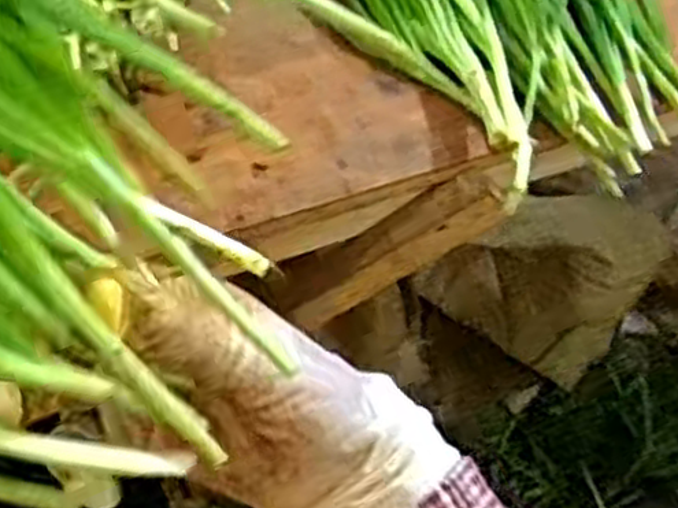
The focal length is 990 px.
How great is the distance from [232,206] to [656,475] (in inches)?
21.41

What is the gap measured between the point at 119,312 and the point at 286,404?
64mm

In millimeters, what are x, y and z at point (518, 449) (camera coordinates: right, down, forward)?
(156, 169, 872)

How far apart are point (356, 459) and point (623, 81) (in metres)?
0.287

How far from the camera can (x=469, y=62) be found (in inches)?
19.47

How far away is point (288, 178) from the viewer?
1.572ft

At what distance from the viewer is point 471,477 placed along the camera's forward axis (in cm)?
31.8

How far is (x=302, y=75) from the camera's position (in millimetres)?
513

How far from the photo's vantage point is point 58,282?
0.798ft

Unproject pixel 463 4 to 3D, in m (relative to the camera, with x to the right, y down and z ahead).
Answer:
(0.067, -0.134, 0.520)

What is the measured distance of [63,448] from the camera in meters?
0.256

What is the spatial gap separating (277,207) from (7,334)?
9.55 inches

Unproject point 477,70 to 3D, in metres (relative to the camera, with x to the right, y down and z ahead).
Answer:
(0.069, -0.092, 0.488)

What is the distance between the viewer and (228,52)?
51.3cm

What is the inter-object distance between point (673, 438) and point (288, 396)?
65.1 cm

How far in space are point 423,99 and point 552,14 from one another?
3.17 inches

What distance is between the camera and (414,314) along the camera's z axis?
845 millimetres

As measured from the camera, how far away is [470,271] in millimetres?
866
